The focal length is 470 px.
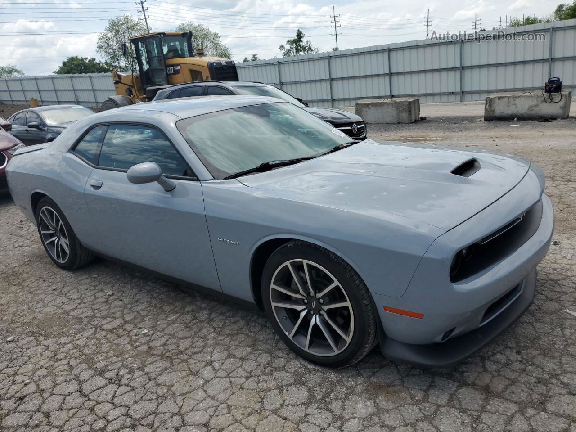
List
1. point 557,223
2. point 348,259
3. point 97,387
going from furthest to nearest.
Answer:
point 557,223 > point 97,387 > point 348,259

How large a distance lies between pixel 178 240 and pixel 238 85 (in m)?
6.96

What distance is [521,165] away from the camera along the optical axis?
309 centimetres

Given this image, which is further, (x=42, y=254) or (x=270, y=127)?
(x=42, y=254)

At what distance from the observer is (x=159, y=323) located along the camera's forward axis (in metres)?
3.51

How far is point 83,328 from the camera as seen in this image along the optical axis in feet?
11.6

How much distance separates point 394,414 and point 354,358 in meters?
0.36

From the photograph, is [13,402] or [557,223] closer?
[13,402]

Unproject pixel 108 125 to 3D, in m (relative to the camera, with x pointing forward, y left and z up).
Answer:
(3.96, 1.53, 0.77)

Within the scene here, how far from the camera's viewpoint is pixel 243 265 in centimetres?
288

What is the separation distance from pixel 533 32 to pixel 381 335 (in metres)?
18.4

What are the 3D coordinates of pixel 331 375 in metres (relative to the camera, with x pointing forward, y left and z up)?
(2.67, -0.25, -0.91)

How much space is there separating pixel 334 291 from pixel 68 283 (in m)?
2.98

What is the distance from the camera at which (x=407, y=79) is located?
804 inches

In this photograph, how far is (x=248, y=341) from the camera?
10.2ft

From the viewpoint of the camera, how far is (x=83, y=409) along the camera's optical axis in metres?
2.64

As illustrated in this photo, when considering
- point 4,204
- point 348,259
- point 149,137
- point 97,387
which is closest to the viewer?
point 348,259

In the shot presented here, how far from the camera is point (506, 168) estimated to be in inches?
117

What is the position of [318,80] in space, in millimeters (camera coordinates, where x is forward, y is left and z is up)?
(22922, -1494, 6675)

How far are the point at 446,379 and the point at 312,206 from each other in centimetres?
120

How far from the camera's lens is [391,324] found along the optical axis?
2338mm

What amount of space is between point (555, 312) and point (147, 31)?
8525 cm
